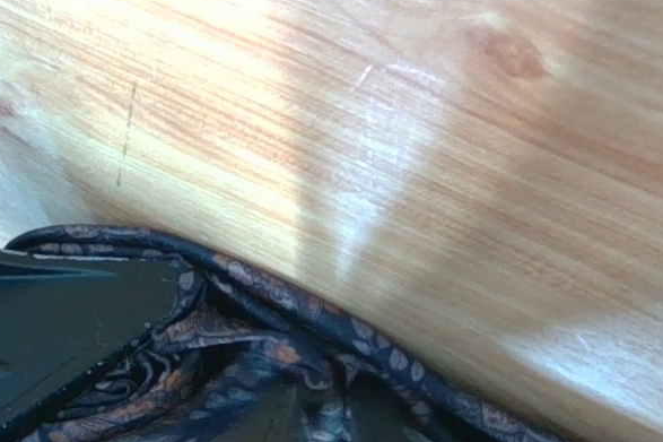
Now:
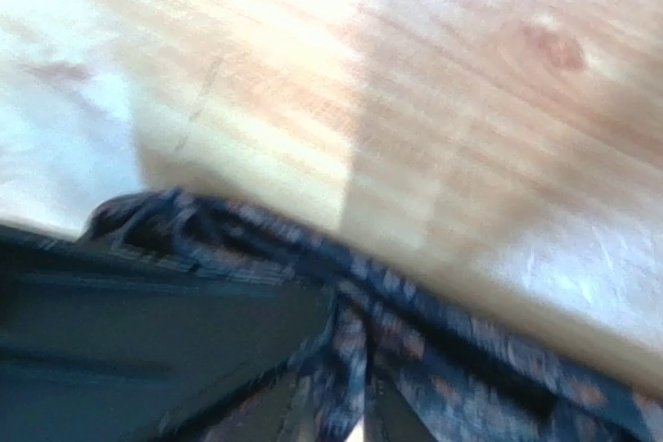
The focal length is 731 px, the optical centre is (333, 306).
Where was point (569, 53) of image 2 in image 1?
[524, 58]
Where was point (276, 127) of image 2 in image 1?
[209, 158]
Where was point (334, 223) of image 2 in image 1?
[289, 263]
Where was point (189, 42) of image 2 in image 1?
[101, 68]
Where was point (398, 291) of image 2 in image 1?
moved
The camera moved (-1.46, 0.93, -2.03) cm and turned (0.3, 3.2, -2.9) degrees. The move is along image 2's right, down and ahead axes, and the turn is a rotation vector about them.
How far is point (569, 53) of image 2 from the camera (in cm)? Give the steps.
Match in image 1: (524, 58)
Lens distortion: small
With the camera's turn undone = (524, 58) rotated by (-0.3, -3.2, 2.9) degrees = (493, 74)
Shift in x = 493 - 569 = -76 px
Pixels from centre = 493 - 333 = 160 px
Depth = (focal length * move right - pixels from centre * move ahead) / shift = (731 * (-1.46) - 160 * (-2.03)) / (-76) = (-1067.26 - (-324.8)) / (-76) = -742.46 / (-76) = 9.8 cm
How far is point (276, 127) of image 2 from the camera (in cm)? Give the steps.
Match in image 1: (209, 158)
Lens distortion: small
With the camera's turn undone = (209, 158) rotated by (-0.3, -3.2, 2.9) degrees = (174, 153)
Shift in x = 174 - 276 = -102 px
Pixels from centre = 174 - 333 = -159 px
Depth = (focal length * move right - pixels from centre * move ahead) / shift = (731 * (-1.46) - (-159) * (-2.03)) / (-102) = (-1067.26 - 322.77) / (-102) = -1390.03 / (-102) = 13.6 cm
